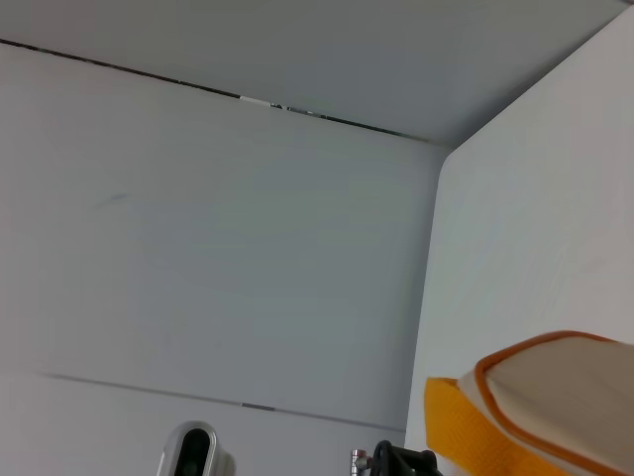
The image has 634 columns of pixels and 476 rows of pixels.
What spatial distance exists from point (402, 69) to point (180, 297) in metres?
0.401

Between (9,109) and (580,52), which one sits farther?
(9,109)

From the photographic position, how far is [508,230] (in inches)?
23.53

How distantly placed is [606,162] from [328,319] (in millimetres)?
452

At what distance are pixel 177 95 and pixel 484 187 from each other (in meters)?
0.428

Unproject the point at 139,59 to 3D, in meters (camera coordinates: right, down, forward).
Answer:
(-0.233, -0.228, 0.765)

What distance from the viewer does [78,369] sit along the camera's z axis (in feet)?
2.481

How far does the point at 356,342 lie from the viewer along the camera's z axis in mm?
825

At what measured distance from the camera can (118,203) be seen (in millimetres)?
791

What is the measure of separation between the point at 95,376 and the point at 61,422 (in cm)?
6.6

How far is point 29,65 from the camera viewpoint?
0.793 meters

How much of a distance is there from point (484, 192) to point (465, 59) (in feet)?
0.488

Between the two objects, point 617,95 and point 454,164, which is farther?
point 454,164

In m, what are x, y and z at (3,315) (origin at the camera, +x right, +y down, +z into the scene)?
(-0.396, 0.094, 0.749)

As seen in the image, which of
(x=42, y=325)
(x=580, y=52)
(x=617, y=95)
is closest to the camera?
(x=617, y=95)

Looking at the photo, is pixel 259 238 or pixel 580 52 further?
pixel 259 238

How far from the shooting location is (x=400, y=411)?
0.822 metres

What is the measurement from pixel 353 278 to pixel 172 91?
13.97 inches

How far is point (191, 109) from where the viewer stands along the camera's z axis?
82.3cm

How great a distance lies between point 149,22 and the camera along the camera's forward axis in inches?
26.46

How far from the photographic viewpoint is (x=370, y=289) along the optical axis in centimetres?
83.8

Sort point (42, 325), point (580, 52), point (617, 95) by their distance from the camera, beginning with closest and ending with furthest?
1. point (617, 95)
2. point (580, 52)
3. point (42, 325)

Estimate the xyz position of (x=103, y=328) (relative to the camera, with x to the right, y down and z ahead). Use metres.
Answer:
(-0.280, 0.113, 0.767)
